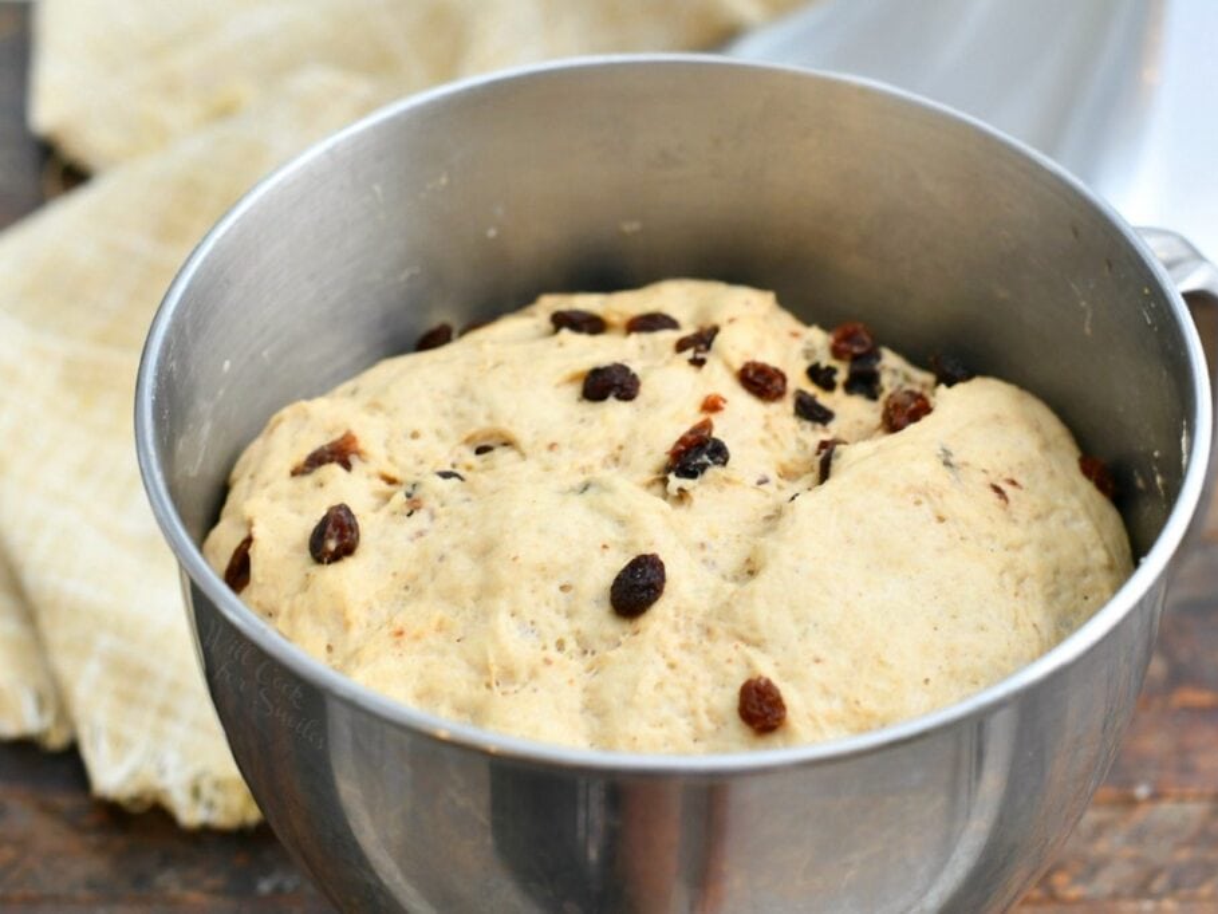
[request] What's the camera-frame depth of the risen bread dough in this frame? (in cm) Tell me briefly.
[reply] Close to 53.1 cm.
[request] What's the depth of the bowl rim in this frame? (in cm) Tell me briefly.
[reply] Close to 43.0 cm.
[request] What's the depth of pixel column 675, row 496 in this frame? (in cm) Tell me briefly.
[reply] Close to 54.0 cm.
